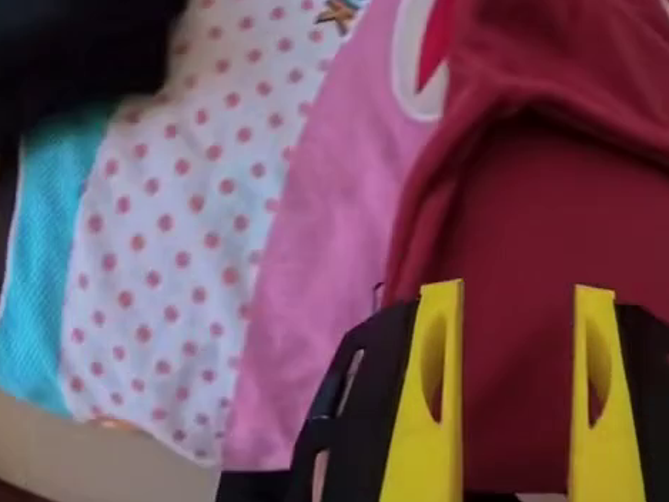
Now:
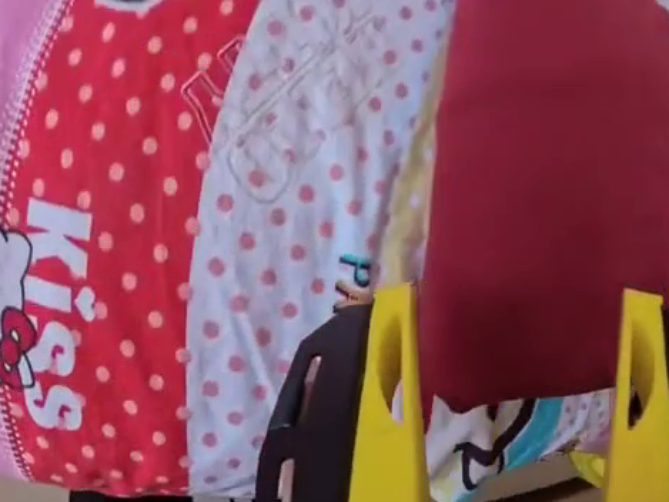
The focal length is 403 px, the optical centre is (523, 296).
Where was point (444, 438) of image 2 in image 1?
hidden
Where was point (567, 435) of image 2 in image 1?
hidden
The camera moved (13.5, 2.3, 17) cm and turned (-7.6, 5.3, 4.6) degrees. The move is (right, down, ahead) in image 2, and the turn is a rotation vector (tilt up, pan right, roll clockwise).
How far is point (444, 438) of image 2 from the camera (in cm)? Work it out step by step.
Match in image 1: hidden, so can't triangulate
Depth by eye ≈ 30.7 cm
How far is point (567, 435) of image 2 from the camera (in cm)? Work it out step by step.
Match in image 1: hidden, so can't triangulate
Depth by eye ≈ 44.9 cm
